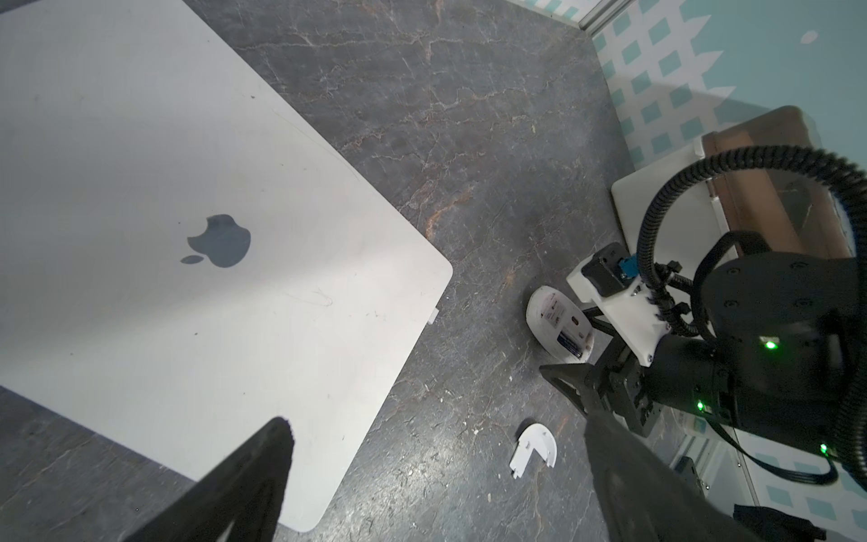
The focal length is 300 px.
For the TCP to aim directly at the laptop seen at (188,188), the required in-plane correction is 0.162 m to the left and 0.040 m up.
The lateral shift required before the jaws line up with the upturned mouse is 0.137 m to the right.
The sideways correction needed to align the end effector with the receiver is 0.003 m to the left.
